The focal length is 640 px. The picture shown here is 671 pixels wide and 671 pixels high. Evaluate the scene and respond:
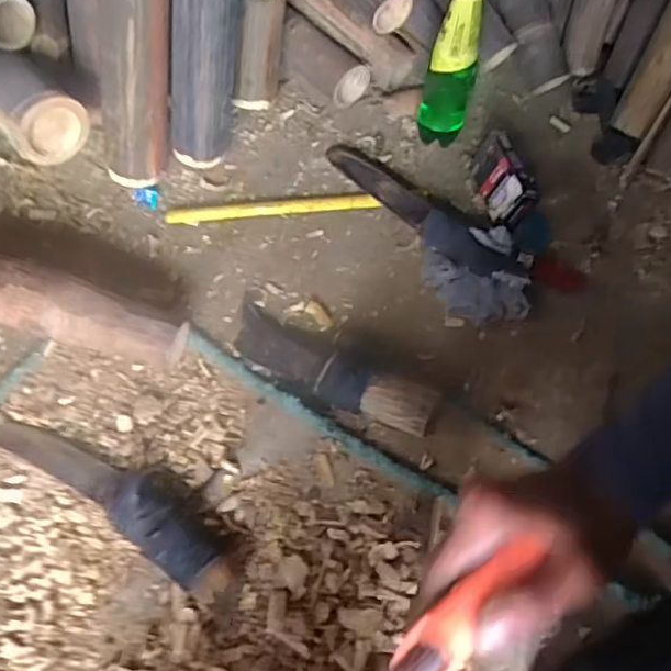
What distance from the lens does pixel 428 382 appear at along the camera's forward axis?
24.92 inches

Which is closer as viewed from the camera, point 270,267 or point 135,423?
point 135,423

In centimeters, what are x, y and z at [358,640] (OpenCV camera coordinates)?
(1.9, 24.3, 52.7)

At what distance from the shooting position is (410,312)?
67.4 centimetres

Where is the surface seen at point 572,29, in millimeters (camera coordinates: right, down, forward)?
(323, -417, 845)

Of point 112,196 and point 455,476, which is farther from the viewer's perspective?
point 112,196

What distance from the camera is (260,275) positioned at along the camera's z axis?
69.4cm

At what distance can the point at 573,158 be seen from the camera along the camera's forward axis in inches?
30.43

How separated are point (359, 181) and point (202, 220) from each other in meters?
0.186

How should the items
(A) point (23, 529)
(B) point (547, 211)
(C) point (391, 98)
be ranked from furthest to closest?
(C) point (391, 98), (B) point (547, 211), (A) point (23, 529)

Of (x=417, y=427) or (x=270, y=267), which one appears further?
(x=270, y=267)

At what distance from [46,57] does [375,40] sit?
1.243ft

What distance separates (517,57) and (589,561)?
0.668m

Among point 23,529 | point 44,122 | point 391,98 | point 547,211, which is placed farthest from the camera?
point 391,98

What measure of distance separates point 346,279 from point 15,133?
35.5cm

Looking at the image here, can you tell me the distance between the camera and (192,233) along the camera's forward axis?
71.3 centimetres

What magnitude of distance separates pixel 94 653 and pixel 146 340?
258 mm

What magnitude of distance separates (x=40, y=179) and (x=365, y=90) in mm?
403

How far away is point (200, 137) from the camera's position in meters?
0.712

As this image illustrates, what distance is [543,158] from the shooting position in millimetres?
771

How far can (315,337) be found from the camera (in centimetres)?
65.2

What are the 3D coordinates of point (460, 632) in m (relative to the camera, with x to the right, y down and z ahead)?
(0.067, 0.157, 0.349)

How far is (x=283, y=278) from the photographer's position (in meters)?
0.693
